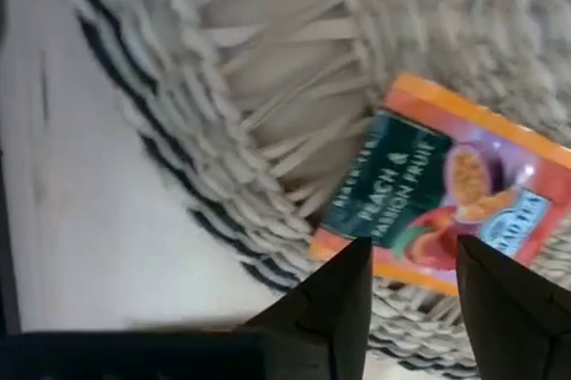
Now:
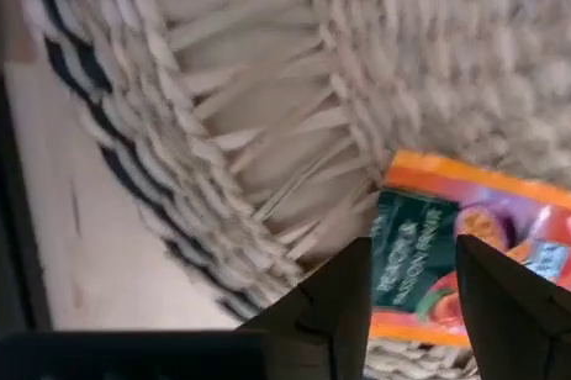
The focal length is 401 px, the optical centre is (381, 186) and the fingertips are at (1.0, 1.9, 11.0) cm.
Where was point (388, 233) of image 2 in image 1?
[378, 159]
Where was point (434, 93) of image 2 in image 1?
[445, 19]
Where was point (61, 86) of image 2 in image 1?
out of view
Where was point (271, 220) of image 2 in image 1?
[259, 131]
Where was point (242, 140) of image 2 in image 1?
[239, 36]
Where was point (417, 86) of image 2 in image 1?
[429, 10]
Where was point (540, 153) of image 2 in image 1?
[538, 101]
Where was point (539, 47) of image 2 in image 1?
out of view
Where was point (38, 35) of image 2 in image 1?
out of view
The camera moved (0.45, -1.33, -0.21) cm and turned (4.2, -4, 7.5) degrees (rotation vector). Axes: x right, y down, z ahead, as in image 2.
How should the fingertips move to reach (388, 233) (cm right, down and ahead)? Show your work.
Same point in image 1: (378, 159)
Lens distortion: small
With the camera's turn undone = (378, 159) rotated by (-4.2, 4, -7.5) degrees = (404, 187)
Disparity in y = 187 - 233 = -46 px
Pixels from centre = 187 - 186 = 1 px
Depth = (focal length * move down - pixels from centre * move ahead) / disparity = (401 * (-1.33) - 1 * (-0.21)) / (-46) = (-533.33 - (-0.21)) / (-46) = -533.12 / (-46) = 11.6 cm
Right of the camera = (x - centre x) * depth / focal length = (388 - 381) * 11.6 / 401 = 0.2 cm
Down from the camera = (y - centre y) * depth / focal length = (233 - 186) * 11.6 / 401 = 1.4 cm
From the fingertips = (right, down, depth) - fingertips = (0.2, 1.4, 11.6) - (1.0, 1.9, 11.0) = (-0.8, -0.5, 0.6) cm
Between the fingers? maybe
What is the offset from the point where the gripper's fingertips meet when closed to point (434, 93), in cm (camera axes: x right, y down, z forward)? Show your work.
Same point in image 1: (445, 19)
Lens distortion: small
With the camera's turn undone = (445, 19) rotated by (-4.2, 4, -7.5) degrees = (452, 42)
Disparity in y = 42 - 93 = -51 px
Pixels from centre = 42 - 186 = -144 px
Depth = (focal length * move down - pixels from centre * move ahead) / disparity = (401 * (-1.33) - (-144) * (-0.21)) / (-51) = (-533.33 - 30.24) / (-51) = -563.57 / (-51) = 11.1 cm
Right of the camera = (x - centre x) * depth / focal length = (434 - 381) * 11.1 / 401 = 1.5 cm
Down from the camera = (y - centre y) * depth / focal length = (93 - 186) * 11.1 / 401 = -2.6 cm
From the fingertips = (right, down, depth) - fingertips = (1.5, -2.6, 11.1) - (1.0, 1.9, 11.0) = (0.5, -4.5, 0.1) cm
Between the fingers? no
